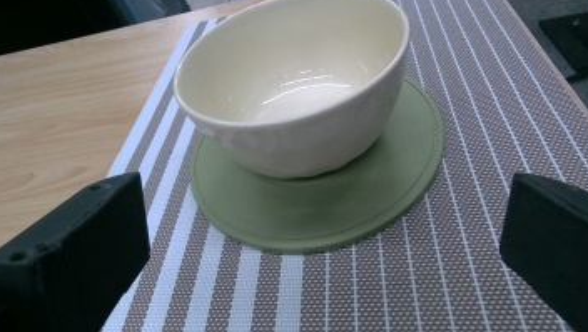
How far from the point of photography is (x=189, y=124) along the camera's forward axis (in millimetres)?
280

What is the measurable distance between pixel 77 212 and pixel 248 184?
149mm

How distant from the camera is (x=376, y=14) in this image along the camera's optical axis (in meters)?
0.199

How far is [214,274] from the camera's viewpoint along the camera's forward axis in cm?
18.8

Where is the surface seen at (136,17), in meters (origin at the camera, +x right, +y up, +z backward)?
(-0.672, 0.633, -1.529)

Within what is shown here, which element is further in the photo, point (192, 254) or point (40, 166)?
point (40, 166)

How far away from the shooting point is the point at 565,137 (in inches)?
7.48

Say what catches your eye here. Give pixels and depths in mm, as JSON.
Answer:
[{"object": "cream bowl", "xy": [296, 79], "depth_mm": 252}, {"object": "striped mat", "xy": [443, 296], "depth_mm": 154}, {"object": "green coaster", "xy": [319, 196], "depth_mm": 199}]

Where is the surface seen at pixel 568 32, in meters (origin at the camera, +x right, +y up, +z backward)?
(0.933, 0.454, -1.219)

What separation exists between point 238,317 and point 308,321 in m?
0.034

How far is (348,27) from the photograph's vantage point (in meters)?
0.222

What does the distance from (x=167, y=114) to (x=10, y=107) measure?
0.215 m

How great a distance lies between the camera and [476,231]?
169 mm

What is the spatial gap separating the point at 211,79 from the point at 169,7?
1944mm

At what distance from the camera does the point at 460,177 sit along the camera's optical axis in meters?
0.190

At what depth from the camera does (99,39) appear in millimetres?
447

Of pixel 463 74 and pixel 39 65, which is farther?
pixel 39 65
